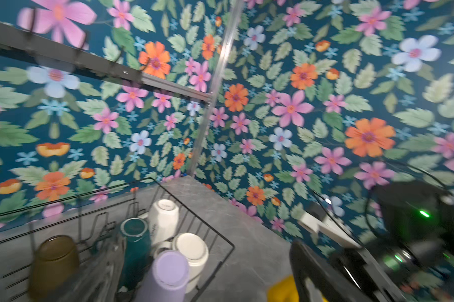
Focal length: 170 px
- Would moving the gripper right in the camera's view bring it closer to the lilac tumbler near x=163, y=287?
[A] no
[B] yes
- [A] no
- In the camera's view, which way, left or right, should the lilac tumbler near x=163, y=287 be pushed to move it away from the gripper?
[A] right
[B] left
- [B] left
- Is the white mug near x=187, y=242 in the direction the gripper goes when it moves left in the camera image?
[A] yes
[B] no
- [A] yes
